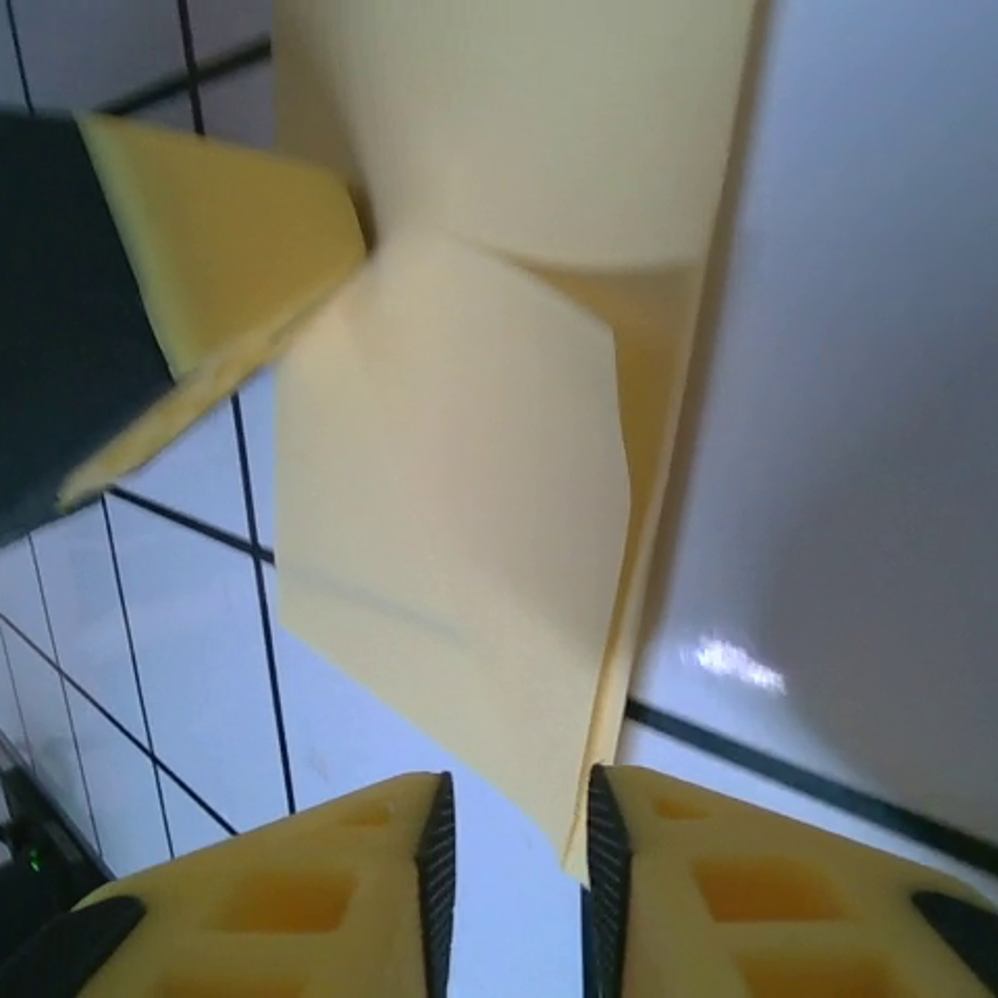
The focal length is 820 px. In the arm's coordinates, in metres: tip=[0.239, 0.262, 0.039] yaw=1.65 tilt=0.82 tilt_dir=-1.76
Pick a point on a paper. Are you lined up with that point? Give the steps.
Paper: pixel (531, 146)
Going straight down, the gripper lands at: (674, 716)
Gap right in the image ≈ -0.023 m
Gap up in the image ≈ 0.075 m
Image right, in the arm's axes = (cos(yaw), sin(yaw)) = (cos(1.65), sin(1.65)) = (-0.079, 0.997)
Image up, in the arm's axes = (-sin(yaw), cos(yaw)) = (-0.997, -0.079)
Move = gap right · image right + gap up · image up = -0.023 · (-0.079, 0.997) + 0.075 · (-0.997, -0.079) = (-0.073, -0.029) m
Goal = tip + move = (0.239, 0.262) + (-0.073, -0.029) = (0.166, 0.233) m
Distance to move = √((-0.073)² + (-0.029)²) = 0.079 m
Lined up (within 0.02 m)? 0.079 ≥ 0.02, so no
